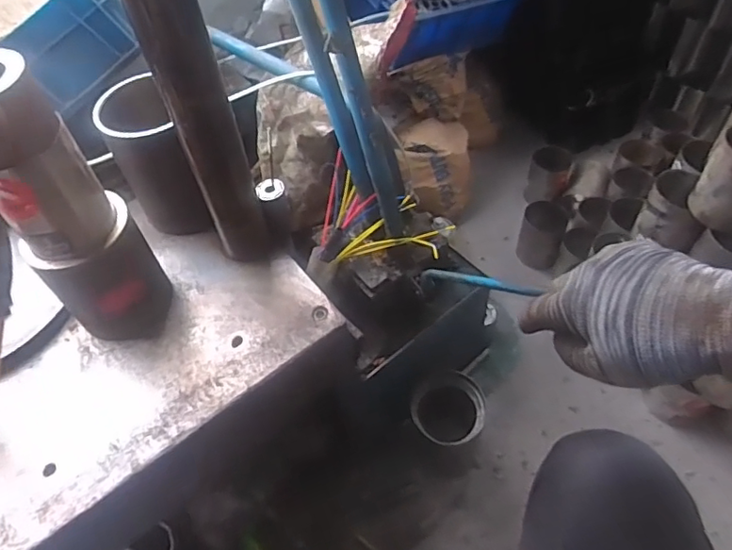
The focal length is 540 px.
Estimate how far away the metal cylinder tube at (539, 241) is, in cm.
119.9
